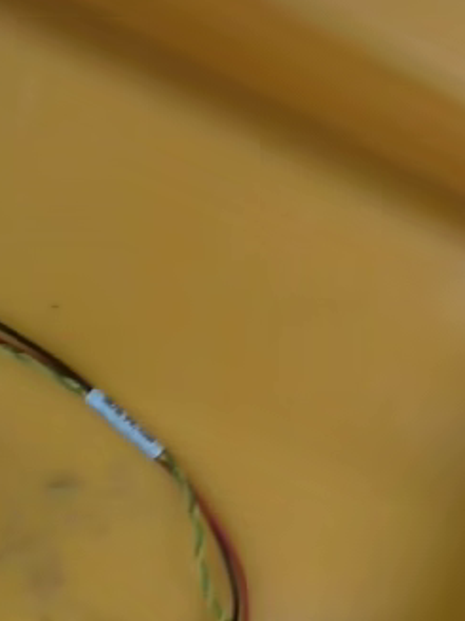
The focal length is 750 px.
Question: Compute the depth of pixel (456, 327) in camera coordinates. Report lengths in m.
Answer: ~0.195 m

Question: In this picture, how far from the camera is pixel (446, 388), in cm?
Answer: ~19.8 cm

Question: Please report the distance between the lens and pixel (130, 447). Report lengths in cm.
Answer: ~19.5 cm

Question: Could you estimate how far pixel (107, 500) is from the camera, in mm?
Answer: ~198 mm

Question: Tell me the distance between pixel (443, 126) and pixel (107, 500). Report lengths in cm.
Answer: ~12.6 cm

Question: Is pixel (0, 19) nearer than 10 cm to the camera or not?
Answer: no

